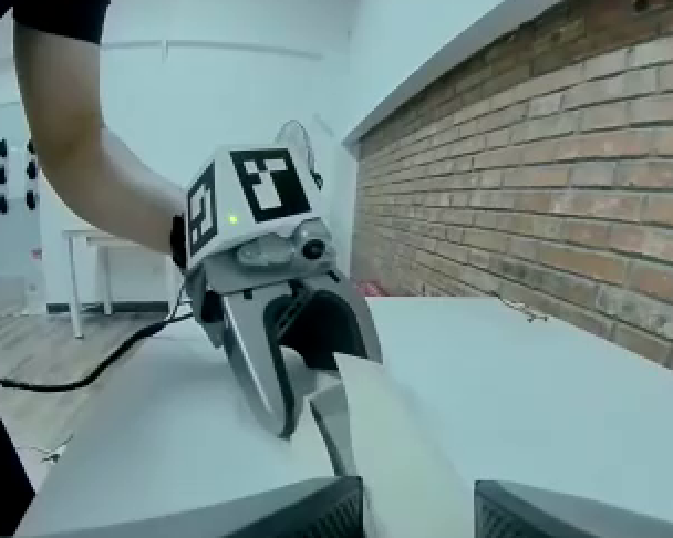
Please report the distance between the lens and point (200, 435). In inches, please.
8.1 in.
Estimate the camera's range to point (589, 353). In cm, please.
33.2 cm.
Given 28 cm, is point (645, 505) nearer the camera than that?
Yes.
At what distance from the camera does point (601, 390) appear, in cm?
24.7 cm.
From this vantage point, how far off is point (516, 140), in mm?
856 mm.
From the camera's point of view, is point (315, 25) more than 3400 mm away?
No.
